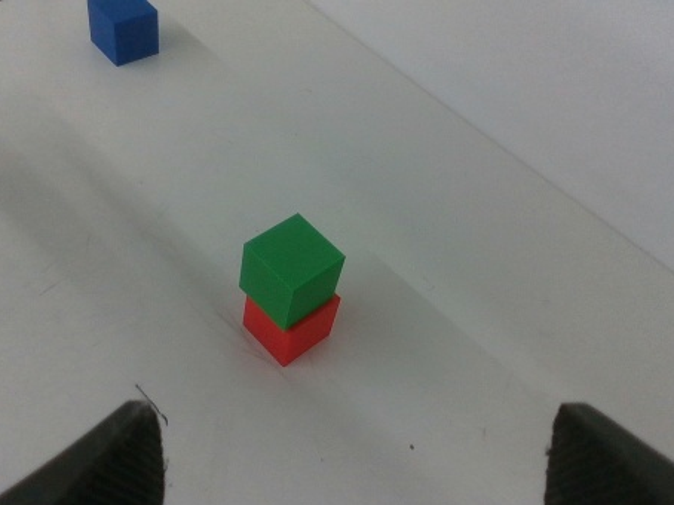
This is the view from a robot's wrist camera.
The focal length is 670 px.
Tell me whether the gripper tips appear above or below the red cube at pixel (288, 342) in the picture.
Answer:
Below
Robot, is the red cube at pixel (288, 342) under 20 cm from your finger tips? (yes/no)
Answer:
No
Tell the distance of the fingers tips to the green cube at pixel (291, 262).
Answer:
33.4 cm
